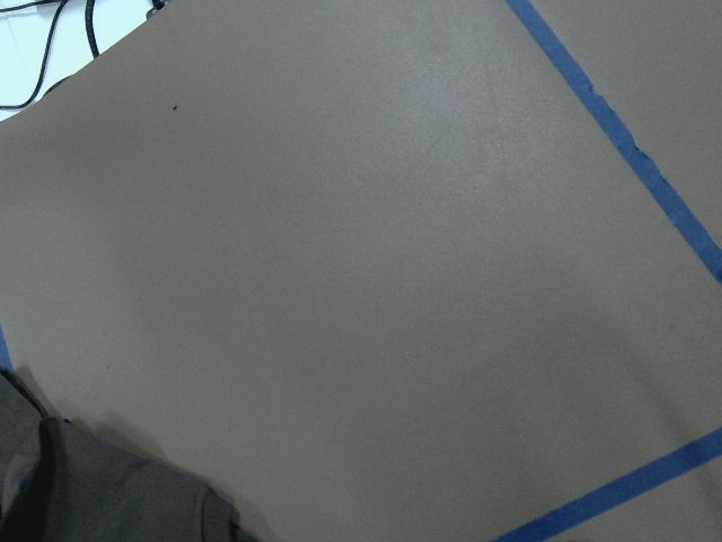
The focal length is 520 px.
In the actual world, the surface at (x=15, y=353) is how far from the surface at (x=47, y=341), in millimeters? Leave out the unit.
28
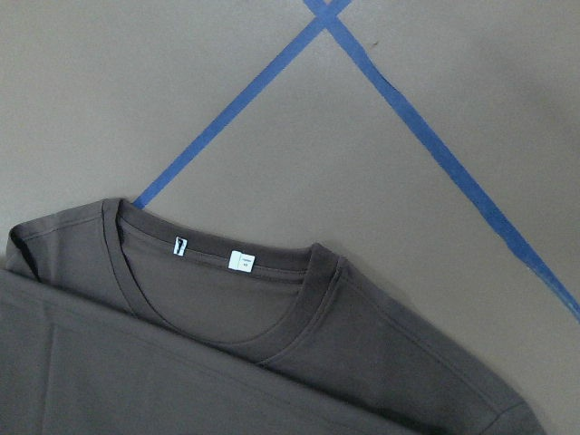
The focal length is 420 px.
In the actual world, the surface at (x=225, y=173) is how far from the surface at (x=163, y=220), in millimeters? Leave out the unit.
64
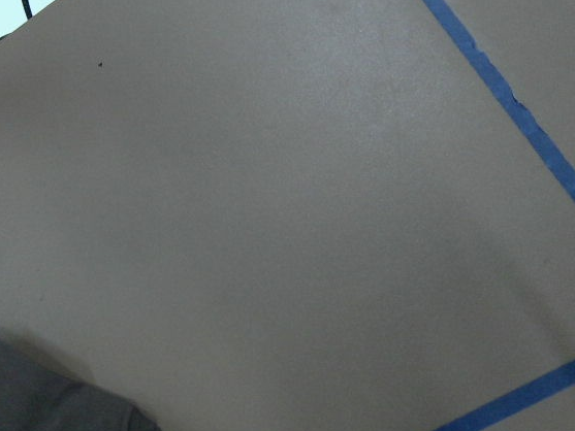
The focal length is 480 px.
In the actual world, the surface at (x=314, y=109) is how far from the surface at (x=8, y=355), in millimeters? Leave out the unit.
270
